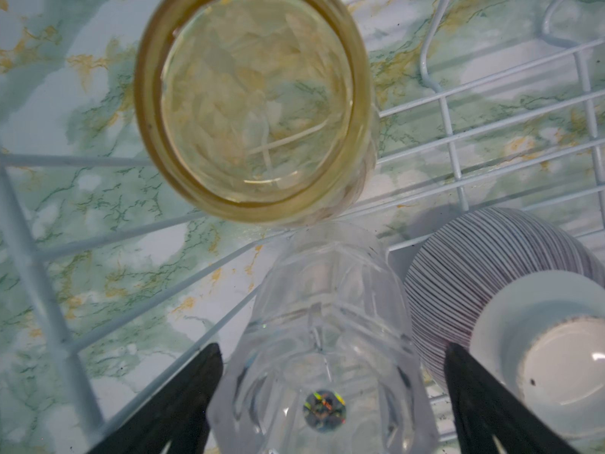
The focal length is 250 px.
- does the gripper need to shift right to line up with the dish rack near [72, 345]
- no
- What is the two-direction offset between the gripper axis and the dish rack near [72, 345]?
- left 20.0 cm; down 8.9 cm
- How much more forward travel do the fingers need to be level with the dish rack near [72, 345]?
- 7.4 cm
